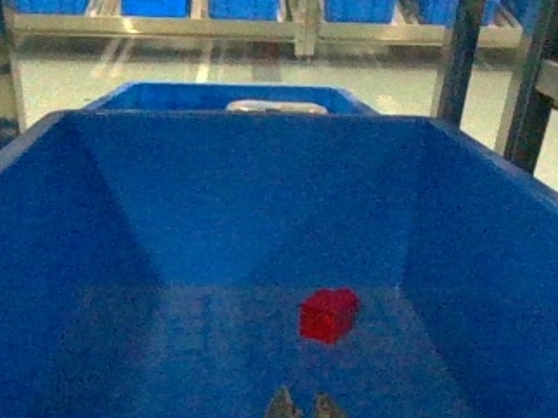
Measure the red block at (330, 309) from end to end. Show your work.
Physical size ≈ 4.6 cm
Edge pixels: (330, 290), (330, 344)
Size in pixels = 344 − 290 = 54 px
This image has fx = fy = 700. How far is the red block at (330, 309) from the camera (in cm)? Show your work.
Depth = focal length × physical size ÷ size in pixels = 700 × 4.6 ÷ 54 = 59.6 cm
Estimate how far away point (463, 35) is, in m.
0.973
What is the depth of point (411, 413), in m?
0.494
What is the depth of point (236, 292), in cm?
66.9
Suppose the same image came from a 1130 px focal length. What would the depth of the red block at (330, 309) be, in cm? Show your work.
Depth = focal length × physical size ÷ size in pixels = 1130 × 4.6 ÷ 54 = 96.3 cm
